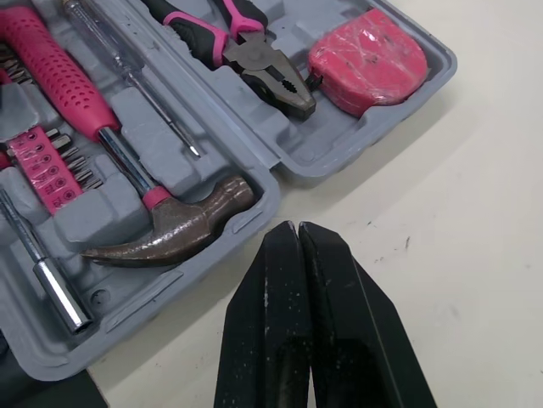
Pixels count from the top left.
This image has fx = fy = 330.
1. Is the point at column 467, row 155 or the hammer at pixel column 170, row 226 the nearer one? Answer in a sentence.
Of the hammer at pixel column 170, row 226 and the point at column 467, row 155, the one nearer the lens is the hammer at pixel column 170, row 226.
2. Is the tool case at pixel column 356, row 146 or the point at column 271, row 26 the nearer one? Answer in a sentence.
Of the point at column 271, row 26 and the tool case at pixel column 356, row 146, the one nearer the lens is the tool case at pixel column 356, row 146.
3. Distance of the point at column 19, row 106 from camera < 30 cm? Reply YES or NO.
YES
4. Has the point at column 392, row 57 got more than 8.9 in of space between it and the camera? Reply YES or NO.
NO
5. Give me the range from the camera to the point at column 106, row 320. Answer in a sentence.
The point at column 106, row 320 appears at a camera distance of 12.5 cm.
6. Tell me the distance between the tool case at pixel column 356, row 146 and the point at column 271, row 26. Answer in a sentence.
The estimated distance from the point at column 271, row 26 to the tool case at pixel column 356, row 146 is 9.8 cm.
